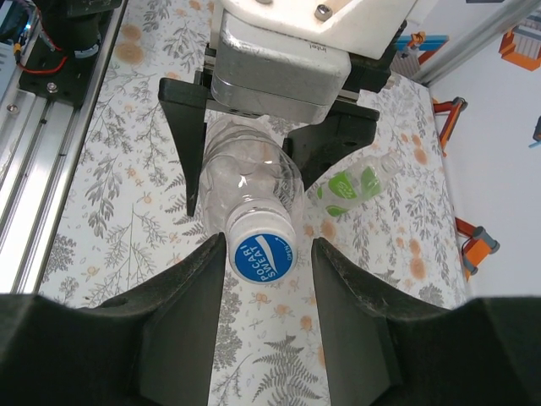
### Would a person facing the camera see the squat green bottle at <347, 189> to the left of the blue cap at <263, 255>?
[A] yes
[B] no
A

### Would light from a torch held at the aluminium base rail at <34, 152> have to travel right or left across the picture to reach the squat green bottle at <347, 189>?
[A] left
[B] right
B

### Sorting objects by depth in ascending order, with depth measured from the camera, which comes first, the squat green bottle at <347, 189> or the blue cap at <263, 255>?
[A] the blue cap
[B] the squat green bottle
A

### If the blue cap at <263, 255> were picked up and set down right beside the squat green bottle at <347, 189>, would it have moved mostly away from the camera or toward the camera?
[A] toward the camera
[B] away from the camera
B

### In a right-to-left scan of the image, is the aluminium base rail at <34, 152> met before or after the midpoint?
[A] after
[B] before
A

